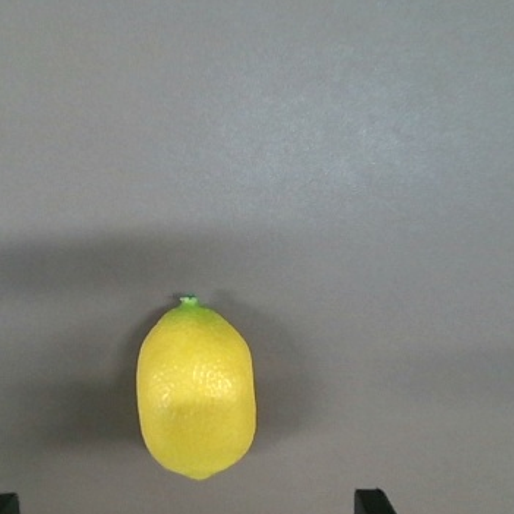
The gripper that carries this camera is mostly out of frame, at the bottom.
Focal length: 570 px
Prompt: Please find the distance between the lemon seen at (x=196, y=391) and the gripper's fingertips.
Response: 102 mm

